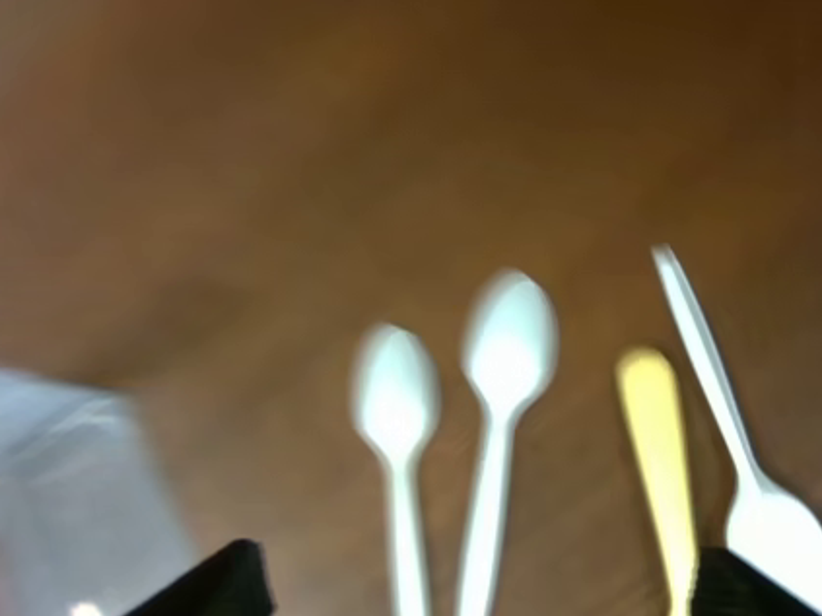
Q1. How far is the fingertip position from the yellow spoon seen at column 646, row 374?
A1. 7 inches

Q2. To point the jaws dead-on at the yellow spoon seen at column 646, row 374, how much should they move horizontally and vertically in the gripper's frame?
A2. 3 inches to the right / 2 inches down

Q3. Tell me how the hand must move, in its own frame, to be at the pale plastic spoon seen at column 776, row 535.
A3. 4 inches to the right / 4 inches down / 5 inches forward

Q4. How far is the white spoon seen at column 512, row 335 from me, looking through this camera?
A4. 11 inches

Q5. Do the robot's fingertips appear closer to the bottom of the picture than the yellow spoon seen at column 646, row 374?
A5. yes

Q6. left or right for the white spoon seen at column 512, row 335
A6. right

